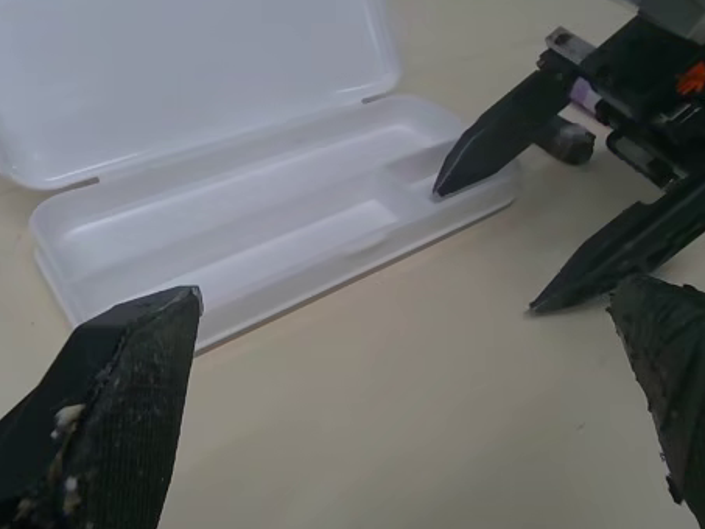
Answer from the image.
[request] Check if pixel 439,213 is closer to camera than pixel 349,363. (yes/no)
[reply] No.
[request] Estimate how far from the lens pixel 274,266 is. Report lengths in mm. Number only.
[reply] 234
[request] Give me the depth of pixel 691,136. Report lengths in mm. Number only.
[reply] 217
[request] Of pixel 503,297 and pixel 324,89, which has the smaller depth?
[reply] pixel 503,297
